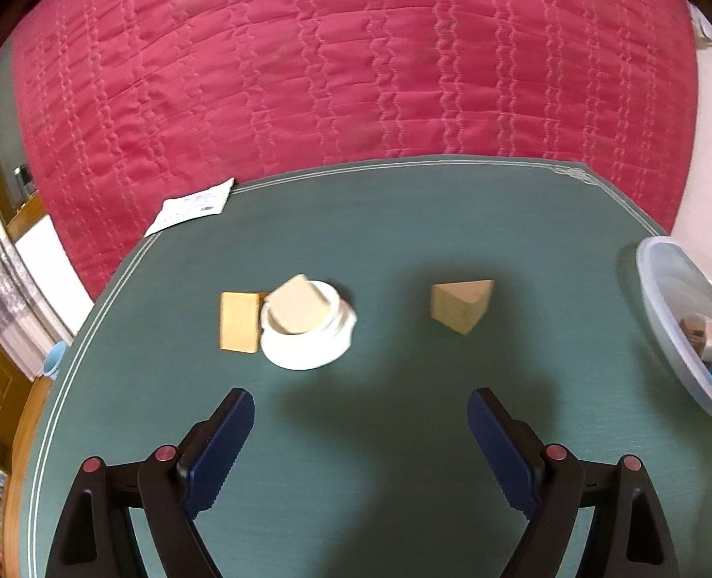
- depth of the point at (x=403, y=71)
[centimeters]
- 36.3cm
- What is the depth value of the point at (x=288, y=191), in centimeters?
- 39.5cm
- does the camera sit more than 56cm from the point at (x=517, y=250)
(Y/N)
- N
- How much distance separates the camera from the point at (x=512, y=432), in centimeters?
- 7.3cm
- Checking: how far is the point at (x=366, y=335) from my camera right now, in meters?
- 0.194m
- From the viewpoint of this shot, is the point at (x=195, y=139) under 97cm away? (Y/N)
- Y
